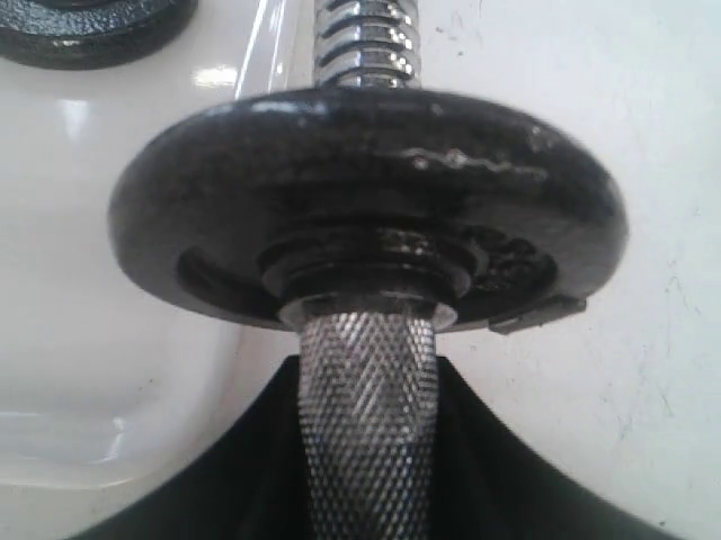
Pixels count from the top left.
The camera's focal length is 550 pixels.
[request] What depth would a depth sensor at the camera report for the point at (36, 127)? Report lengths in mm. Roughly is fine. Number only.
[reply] 200
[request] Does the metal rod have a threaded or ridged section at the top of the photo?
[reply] Yes, the shiny metal at the top has spiral-like ridges.
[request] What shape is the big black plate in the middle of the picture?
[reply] It is a round disc.
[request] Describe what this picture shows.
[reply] A textured metal dumbbell handle with a black weight plate and a threaded end is seen close up over a pale surface, next to a whitish tray or lid-like container holding another black round object.
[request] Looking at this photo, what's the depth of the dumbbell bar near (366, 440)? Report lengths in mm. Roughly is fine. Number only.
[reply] 80
